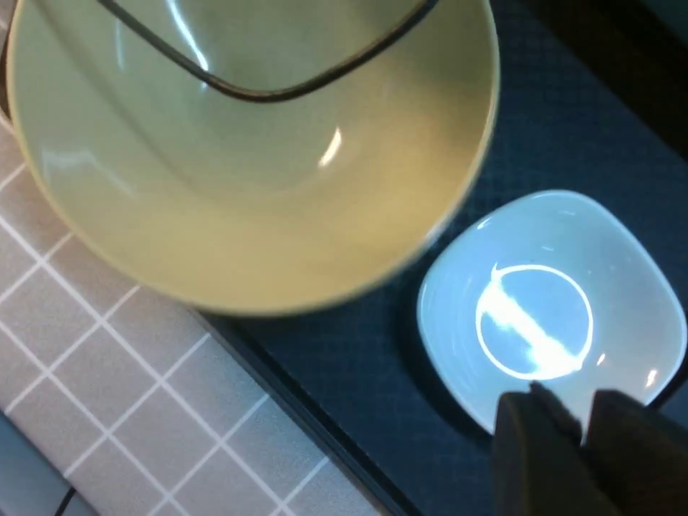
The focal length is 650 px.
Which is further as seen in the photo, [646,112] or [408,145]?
[646,112]

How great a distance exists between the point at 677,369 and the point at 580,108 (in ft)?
0.514

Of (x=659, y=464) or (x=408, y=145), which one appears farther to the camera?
(x=408, y=145)

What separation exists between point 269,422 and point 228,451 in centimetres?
2.7

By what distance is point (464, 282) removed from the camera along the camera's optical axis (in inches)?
13.78

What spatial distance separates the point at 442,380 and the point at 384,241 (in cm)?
10.8

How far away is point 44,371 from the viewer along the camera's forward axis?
0.356 meters

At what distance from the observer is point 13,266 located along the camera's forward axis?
0.362 metres

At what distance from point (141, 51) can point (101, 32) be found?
2.3cm

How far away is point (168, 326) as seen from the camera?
1.189 ft

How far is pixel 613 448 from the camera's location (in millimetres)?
101

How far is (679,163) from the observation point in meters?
0.387

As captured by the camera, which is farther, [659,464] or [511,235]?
[511,235]

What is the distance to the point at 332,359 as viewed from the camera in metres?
0.361

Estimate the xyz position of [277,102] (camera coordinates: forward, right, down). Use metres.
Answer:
(0.366, -0.037, -0.087)

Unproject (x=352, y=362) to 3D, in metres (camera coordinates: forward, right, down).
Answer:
(0.361, 0.005, 0.059)

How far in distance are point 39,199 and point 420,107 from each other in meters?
0.219

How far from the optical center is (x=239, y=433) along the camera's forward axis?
14.04 inches

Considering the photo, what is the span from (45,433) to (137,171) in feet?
0.499

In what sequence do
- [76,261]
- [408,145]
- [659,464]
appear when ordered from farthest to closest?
[76,261], [408,145], [659,464]

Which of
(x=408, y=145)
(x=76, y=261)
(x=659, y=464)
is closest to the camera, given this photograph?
(x=659, y=464)

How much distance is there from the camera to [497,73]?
0.296 m

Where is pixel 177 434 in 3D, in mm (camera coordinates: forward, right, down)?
(355, -92, 98)
